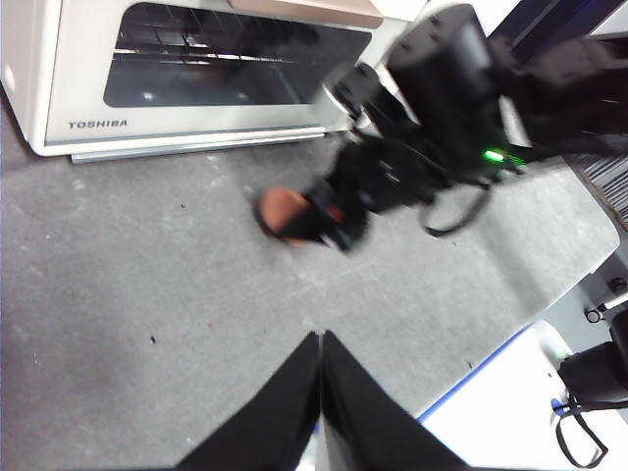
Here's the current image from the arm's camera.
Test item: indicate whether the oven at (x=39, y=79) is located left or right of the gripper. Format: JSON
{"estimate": "left"}
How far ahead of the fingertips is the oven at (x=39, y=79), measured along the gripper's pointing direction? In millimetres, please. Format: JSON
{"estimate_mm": 173}
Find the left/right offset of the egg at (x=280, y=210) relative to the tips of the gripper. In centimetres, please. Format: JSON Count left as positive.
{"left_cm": 3.9}
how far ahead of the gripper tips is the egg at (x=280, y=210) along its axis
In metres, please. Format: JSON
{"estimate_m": 0.289}
